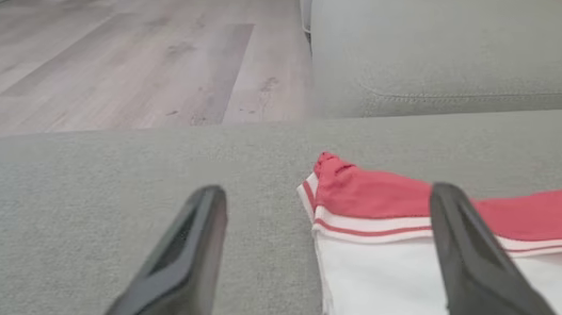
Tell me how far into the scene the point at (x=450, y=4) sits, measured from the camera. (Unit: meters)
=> 0.934 m.
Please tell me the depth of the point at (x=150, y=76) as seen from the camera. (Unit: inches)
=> The depth is 70.2 in.
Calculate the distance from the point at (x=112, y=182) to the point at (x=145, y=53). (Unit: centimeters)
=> About 173.2 cm, straight-line.
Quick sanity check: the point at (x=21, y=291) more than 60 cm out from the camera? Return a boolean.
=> False
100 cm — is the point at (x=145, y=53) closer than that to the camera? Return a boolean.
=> False
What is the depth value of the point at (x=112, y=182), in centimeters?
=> Looks like 38.2 cm.
